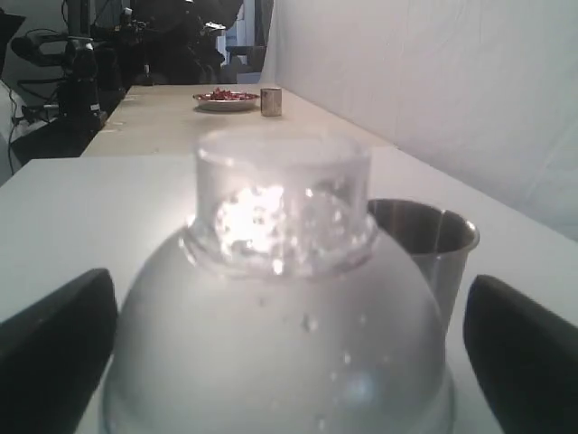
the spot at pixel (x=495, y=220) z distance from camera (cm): 62.7
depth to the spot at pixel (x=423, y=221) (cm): 31.6
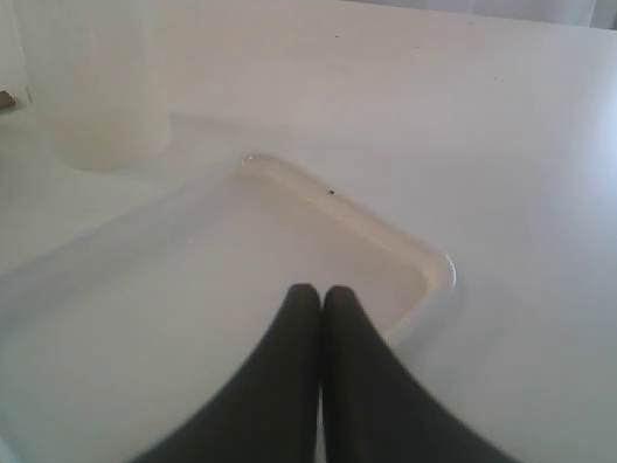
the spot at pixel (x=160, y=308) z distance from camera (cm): 29.4
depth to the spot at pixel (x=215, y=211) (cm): 35.6
